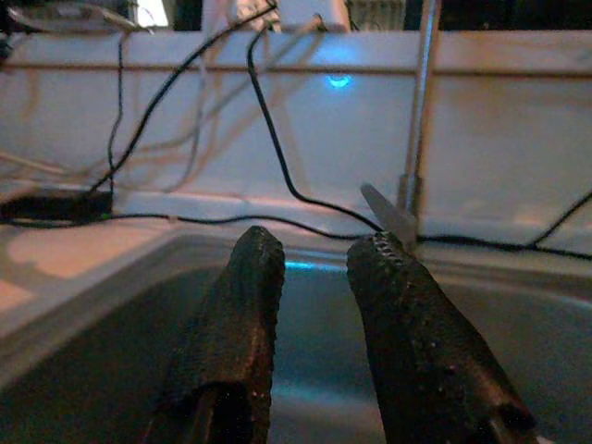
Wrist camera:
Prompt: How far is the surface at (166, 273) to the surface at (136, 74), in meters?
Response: About 0.267 meters.

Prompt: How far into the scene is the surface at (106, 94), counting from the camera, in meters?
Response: About 0.480 meters.

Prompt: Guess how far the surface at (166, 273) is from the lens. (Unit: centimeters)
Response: About 35.7 centimeters.

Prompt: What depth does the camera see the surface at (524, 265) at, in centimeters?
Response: About 39.1 centimeters.

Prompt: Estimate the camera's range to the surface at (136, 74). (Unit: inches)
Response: About 18.2 inches.

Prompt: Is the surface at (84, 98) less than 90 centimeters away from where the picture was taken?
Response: Yes.

